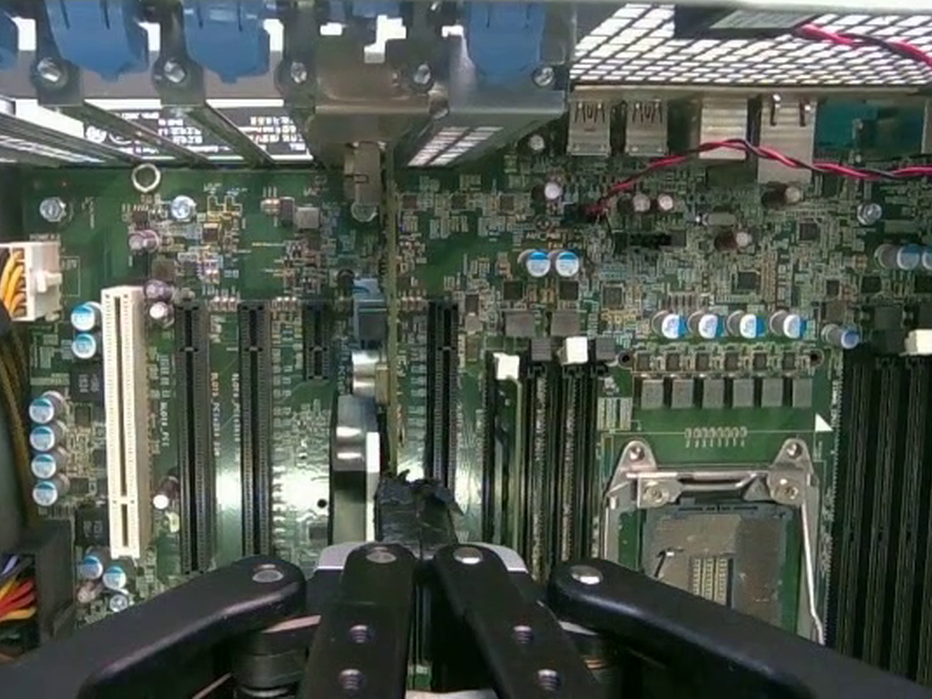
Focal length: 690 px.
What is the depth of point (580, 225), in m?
0.226
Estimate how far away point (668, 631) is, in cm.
8.8
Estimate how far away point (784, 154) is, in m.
0.198
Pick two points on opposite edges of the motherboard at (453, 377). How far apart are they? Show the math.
True size ≈ 27.5 cm
Edges: (32, 367), (844, 388)
Apparent size = √((844 − 32)² + (388 − 367)²) = 812 px
